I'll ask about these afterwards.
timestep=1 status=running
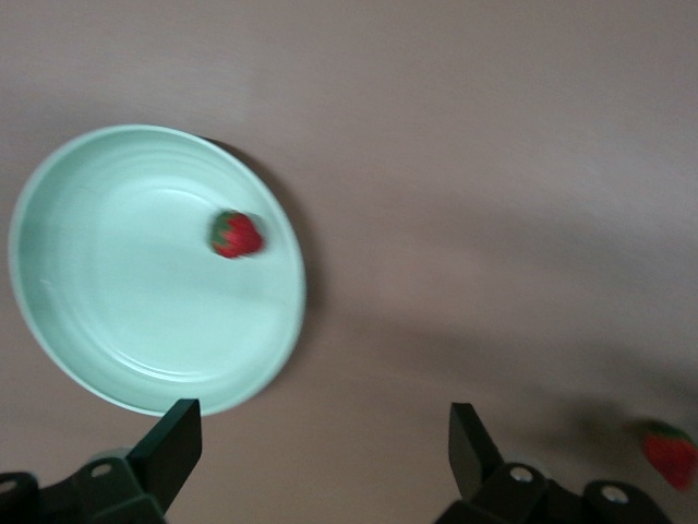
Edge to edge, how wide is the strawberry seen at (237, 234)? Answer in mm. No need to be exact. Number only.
30
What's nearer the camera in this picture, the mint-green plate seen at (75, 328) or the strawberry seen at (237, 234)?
strawberry
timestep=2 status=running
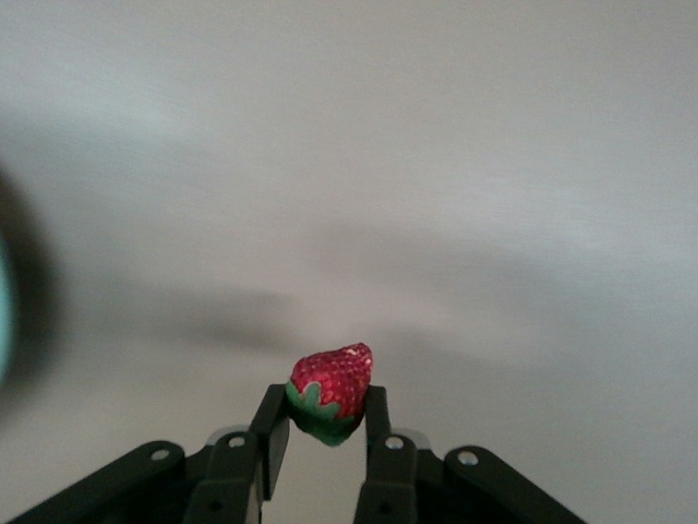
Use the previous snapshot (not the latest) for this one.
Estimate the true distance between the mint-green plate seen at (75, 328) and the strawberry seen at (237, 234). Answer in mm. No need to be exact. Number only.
151
